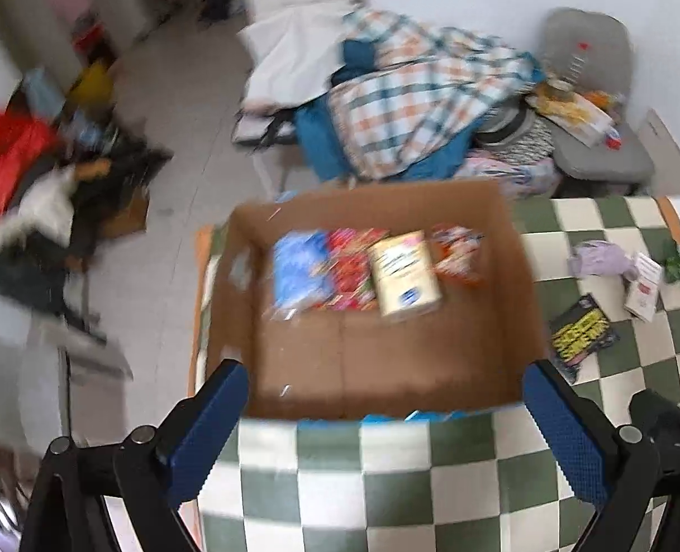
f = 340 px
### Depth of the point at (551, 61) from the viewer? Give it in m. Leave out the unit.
0.798

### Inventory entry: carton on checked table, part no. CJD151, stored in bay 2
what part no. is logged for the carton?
The part number logged is CJD151.

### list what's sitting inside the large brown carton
A blue and white pack, some red packets and a cream-yellow box.

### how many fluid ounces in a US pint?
16 US fluid ounces

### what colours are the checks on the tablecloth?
The checks are green and white.

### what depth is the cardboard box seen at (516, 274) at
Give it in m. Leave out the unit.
0.329

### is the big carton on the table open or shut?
Open at the top

